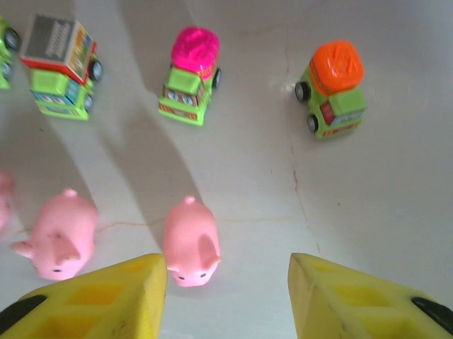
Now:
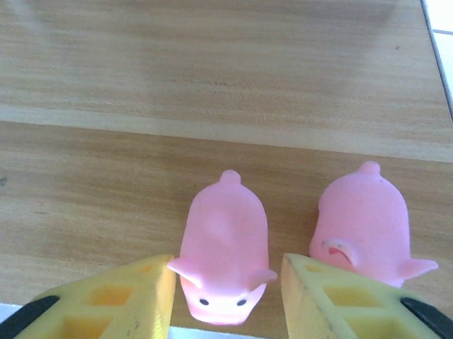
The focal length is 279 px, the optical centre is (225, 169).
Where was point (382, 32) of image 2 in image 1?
out of view
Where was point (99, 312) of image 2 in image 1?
on the gripper
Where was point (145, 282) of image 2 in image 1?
on the gripper
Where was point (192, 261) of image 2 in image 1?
moved
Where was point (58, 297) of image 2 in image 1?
on the gripper
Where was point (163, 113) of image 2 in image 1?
out of view
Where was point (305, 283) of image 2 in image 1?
on the gripper
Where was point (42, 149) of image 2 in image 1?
out of view
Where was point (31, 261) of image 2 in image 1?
out of view
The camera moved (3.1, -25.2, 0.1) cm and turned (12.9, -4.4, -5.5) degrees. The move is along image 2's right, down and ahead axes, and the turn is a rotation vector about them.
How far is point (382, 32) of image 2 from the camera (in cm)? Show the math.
In image 1: out of view, so can't triangulate
Depth by eye ≈ 16.0 cm
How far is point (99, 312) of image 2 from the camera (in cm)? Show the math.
In image 1: it moves with the camera, so can't triangulate
Depth by eye ≈ 5.8 cm
